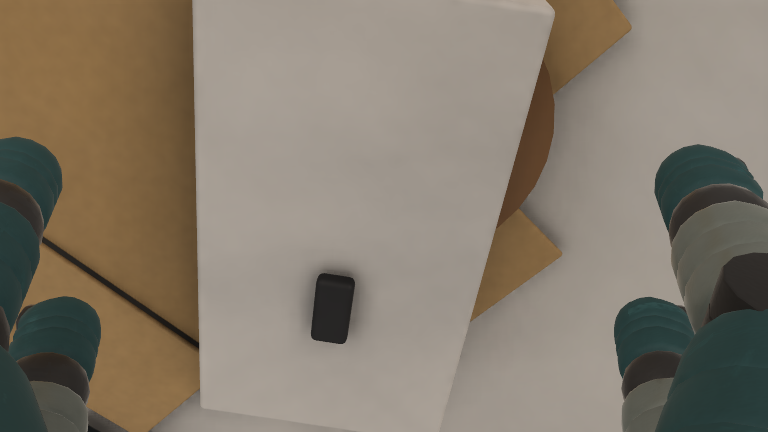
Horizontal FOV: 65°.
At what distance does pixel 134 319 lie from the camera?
236mm

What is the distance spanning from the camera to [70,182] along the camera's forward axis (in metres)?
0.211

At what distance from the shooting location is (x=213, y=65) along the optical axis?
15.7cm

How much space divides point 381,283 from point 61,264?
0.409 ft

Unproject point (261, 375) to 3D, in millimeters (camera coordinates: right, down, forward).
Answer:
(-44, 57, 212)

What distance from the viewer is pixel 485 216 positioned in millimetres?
174

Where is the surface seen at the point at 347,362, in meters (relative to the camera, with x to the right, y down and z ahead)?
(-0.013, 0.051, 0.207)

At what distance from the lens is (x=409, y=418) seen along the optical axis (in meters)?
0.219

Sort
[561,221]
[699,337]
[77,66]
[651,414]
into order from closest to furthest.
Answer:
[699,337]
[651,414]
[77,66]
[561,221]

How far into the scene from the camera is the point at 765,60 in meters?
0.198

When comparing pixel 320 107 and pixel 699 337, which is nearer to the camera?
pixel 699 337

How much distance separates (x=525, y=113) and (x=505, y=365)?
0.139m

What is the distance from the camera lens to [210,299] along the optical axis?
19.7 centimetres

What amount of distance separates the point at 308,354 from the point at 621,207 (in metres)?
0.127

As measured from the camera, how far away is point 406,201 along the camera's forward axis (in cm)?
17.4

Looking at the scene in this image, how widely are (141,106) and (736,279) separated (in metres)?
0.181

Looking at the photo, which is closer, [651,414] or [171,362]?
[651,414]

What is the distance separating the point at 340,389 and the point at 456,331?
0.049 m

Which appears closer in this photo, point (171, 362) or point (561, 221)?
point (561, 221)

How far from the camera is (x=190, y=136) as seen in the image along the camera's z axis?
0.203 m

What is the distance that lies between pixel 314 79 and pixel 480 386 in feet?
0.553

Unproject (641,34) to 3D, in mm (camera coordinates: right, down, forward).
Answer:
(83, -59, 193)

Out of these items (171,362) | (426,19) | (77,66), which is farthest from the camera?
(171,362)
